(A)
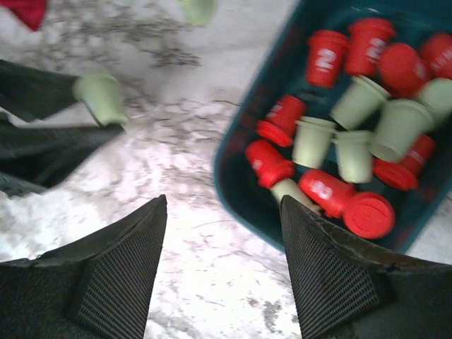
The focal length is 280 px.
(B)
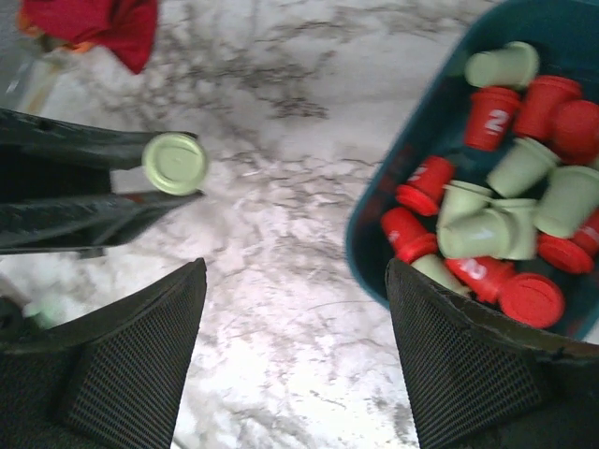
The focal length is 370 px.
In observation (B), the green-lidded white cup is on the right.
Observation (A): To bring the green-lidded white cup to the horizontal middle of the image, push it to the left.
